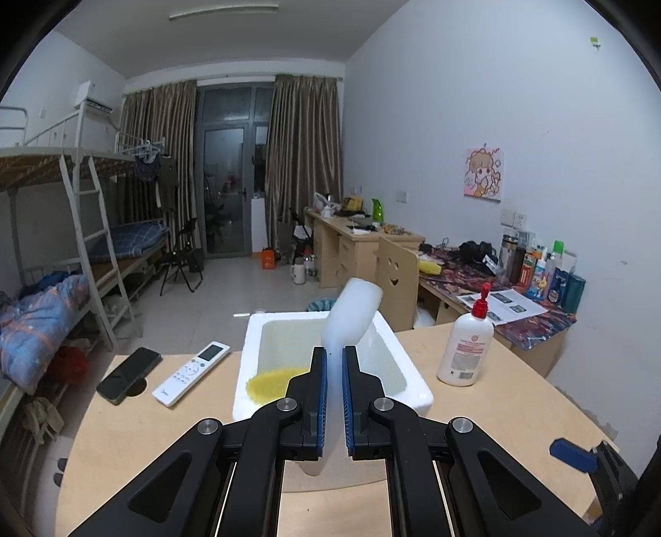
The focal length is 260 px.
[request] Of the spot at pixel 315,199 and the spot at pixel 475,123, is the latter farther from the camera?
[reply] no
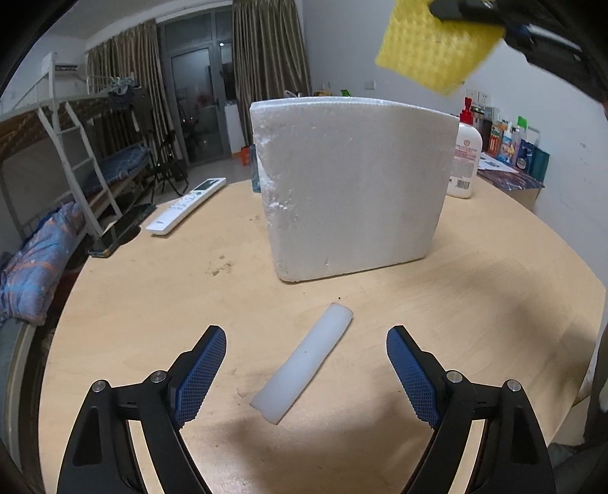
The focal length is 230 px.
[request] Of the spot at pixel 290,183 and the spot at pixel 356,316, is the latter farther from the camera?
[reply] yes
